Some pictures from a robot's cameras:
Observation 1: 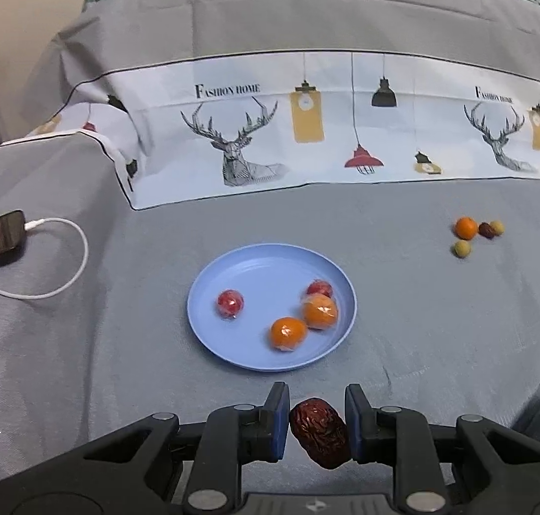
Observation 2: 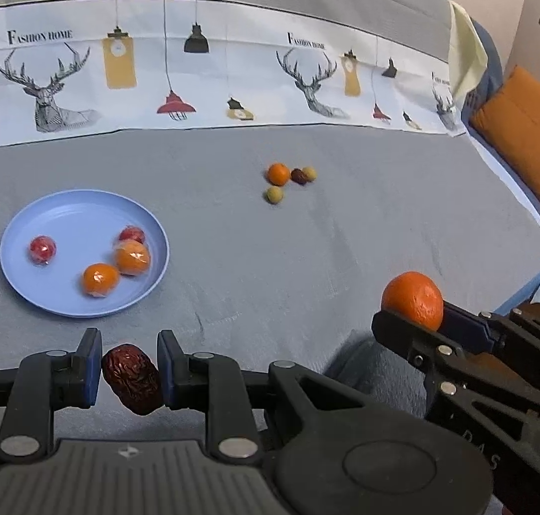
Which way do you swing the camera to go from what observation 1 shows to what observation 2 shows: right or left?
right
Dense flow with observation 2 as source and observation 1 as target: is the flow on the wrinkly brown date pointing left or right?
right
